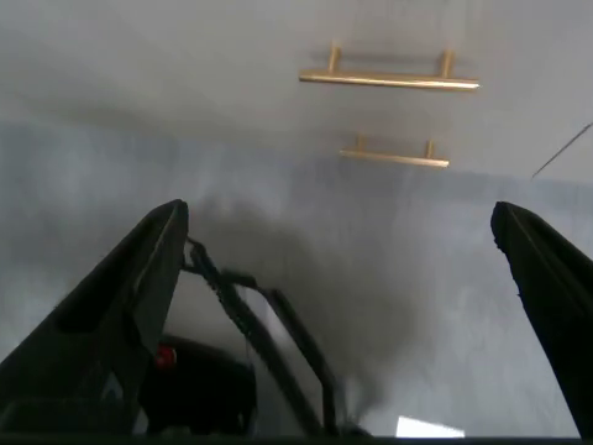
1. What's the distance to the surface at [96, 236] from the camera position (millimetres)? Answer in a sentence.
The surface at [96, 236] sits about 880 mm away.
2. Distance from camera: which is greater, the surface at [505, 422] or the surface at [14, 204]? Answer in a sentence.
The surface at [14, 204] is further.
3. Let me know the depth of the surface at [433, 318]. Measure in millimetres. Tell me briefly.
Approximately 676 mm.
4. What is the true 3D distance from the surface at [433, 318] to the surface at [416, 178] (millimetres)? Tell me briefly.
246 mm or so.
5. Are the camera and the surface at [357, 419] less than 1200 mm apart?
yes
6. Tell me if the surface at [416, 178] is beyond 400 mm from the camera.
yes
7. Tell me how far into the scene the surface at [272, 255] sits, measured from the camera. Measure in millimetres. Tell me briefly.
768 mm or so.
